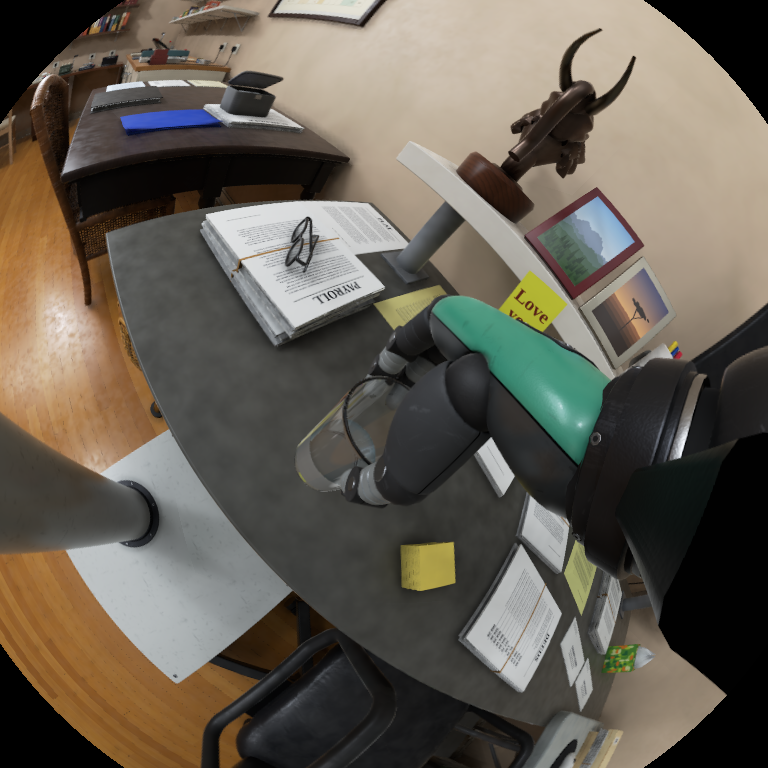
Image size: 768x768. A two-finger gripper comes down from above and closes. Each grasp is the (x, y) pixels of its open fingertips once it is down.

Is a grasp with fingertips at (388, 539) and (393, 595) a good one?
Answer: No

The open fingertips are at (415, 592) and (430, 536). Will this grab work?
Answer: Yes

